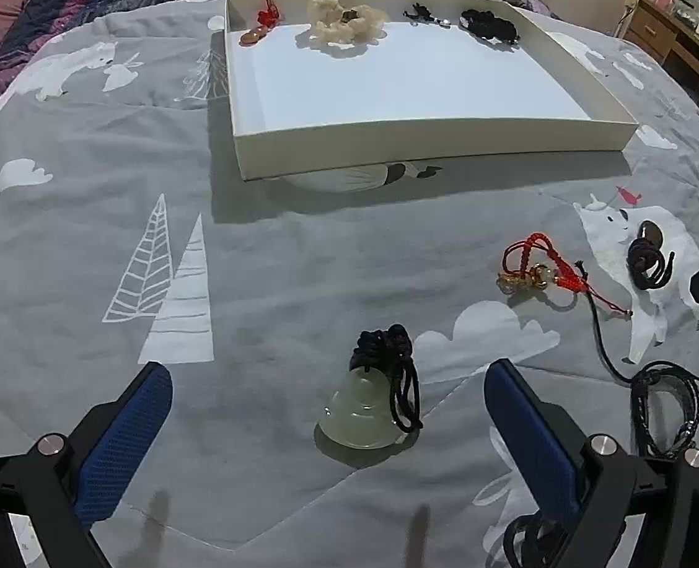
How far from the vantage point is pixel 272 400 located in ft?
0.504

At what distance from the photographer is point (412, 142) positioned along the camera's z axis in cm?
21.2

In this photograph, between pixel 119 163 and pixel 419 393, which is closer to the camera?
pixel 419 393

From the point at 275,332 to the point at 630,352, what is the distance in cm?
20.0

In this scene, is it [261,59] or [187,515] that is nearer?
[187,515]

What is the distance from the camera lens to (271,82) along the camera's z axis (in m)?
0.258

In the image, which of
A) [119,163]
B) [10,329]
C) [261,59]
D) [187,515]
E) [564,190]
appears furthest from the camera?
[261,59]

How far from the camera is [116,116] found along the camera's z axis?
0.230m

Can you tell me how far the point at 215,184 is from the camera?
8.07 inches

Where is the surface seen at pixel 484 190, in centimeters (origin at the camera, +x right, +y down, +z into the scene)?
(8.4, -5.7, 22.2)

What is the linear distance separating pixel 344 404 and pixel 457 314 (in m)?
0.071

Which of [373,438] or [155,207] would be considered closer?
[373,438]

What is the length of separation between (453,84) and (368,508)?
0.998 feet

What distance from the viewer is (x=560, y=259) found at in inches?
7.72

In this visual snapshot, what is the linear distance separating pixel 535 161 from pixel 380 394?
20.2cm

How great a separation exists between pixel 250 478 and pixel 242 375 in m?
0.045

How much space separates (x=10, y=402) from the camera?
0.422ft

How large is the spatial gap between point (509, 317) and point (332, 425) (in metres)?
0.103

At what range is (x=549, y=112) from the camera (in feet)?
0.919

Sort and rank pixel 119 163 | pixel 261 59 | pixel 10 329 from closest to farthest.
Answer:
pixel 10 329 → pixel 119 163 → pixel 261 59

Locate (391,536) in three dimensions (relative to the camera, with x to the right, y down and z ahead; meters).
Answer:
(0.018, 0.103, 0.130)

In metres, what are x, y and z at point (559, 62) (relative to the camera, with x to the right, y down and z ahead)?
(0.225, -0.225, 0.305)

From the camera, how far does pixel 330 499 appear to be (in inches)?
5.37
